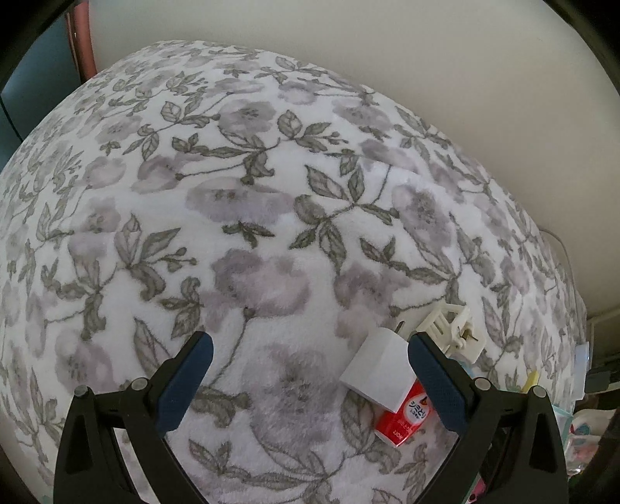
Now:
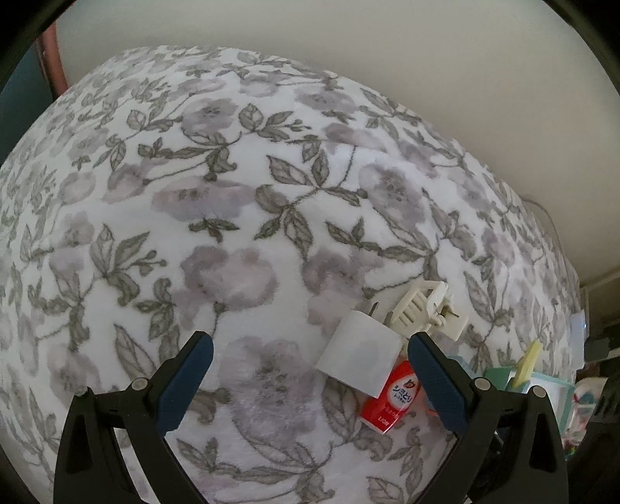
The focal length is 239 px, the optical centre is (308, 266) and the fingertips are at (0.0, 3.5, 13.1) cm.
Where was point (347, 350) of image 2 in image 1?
[371, 364]
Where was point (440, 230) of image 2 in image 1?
[463, 255]
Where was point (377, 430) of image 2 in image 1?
[389, 443]
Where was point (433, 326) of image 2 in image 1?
[454, 347]
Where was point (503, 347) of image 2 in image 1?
[511, 372]
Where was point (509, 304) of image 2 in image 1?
[520, 331]
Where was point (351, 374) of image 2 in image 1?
[371, 388]
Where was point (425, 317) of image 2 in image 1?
[448, 339]
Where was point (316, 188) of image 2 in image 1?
[353, 204]
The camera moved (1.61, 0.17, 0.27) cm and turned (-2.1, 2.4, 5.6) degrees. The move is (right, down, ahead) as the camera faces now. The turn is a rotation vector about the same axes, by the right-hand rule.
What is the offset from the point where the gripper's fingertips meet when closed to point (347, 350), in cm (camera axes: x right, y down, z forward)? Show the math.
In image 1: (371, 364)
Lens distortion: too large to triangulate
Estimated depth: about 12.8 cm
Right of the camera: about 2.2 cm
Down from the camera: about 4.7 cm
From the fingertips = (right, down, depth) - fingertips = (2.2, 4.7, 12.8) - (0.0, 3.5, 13.1) = (2.2, 1.2, -0.3) cm
Between the fingers? maybe
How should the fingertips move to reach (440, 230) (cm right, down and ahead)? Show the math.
In image 1: (463, 255)
Lens distortion: too large to triangulate
Estimated depth: about 20.1 cm
Right of the camera: about 12.5 cm
Down from the camera: about -3.4 cm
From the fingertips = (right, down, depth) - fingertips = (12.5, -3.4, 20.1) - (0.0, 3.5, 13.1) = (12.5, -6.9, 7.0) cm
Between the fingers? no
